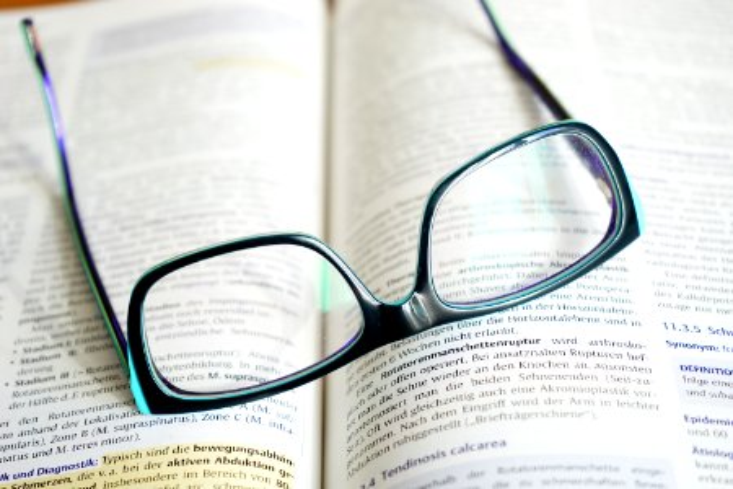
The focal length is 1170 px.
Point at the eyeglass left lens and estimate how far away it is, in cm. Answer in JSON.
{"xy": [248, 318], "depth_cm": 31.0}
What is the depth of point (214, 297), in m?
0.315
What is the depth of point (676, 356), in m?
0.292
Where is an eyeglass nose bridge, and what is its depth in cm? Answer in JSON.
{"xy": [408, 317], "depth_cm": 29.5}
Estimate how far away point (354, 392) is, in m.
0.303
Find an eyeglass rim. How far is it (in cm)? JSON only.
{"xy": [372, 307], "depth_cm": 29.4}
